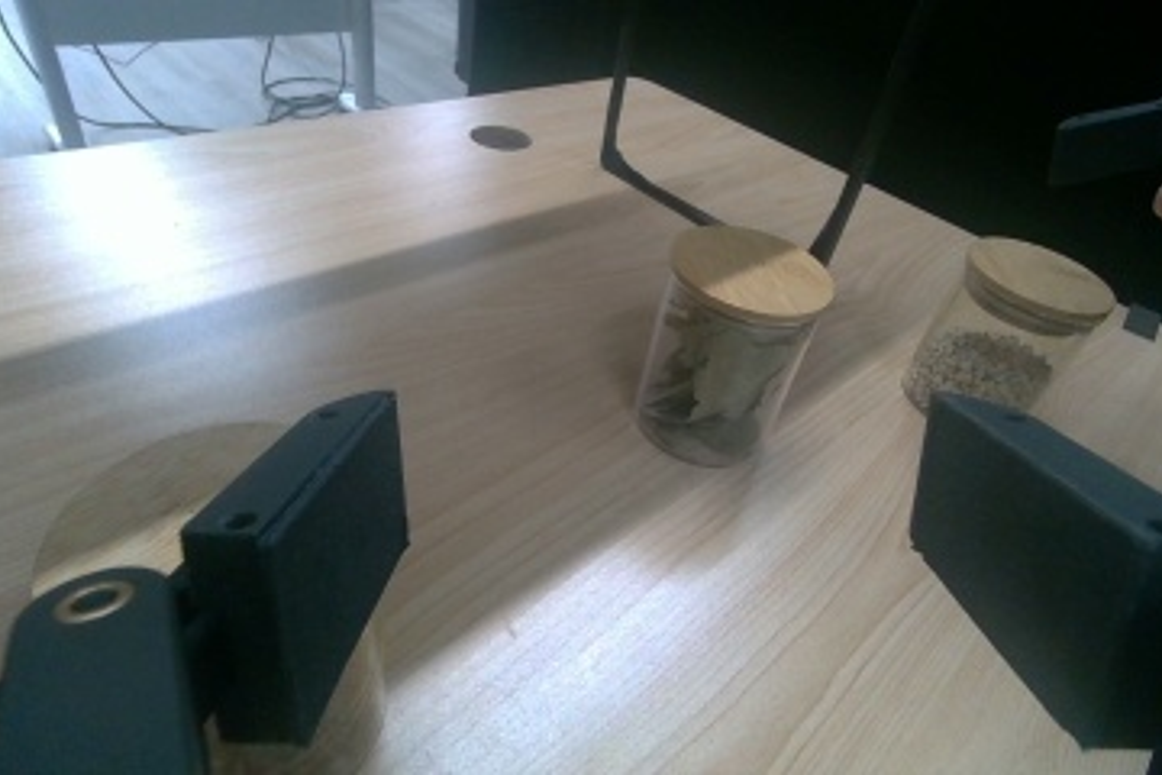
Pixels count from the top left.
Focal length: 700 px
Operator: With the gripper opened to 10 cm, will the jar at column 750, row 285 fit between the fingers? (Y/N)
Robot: Y
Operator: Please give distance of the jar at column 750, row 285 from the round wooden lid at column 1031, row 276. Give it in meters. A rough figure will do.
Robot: about 0.15 m
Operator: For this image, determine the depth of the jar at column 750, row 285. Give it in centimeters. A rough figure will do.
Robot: about 27 cm
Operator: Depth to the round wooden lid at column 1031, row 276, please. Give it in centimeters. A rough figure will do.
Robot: about 32 cm
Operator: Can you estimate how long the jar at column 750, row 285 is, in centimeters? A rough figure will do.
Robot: about 10 cm
